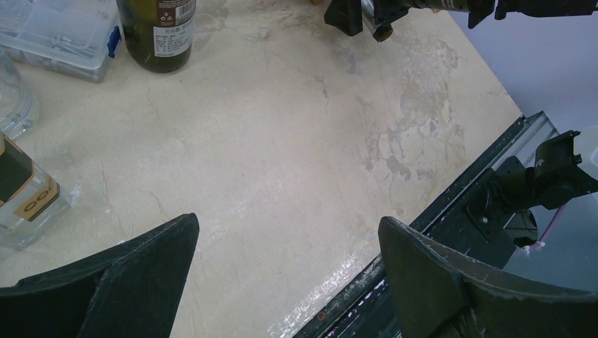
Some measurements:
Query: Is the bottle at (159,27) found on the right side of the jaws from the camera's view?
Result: No
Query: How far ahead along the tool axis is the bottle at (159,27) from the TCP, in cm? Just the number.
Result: 22.6
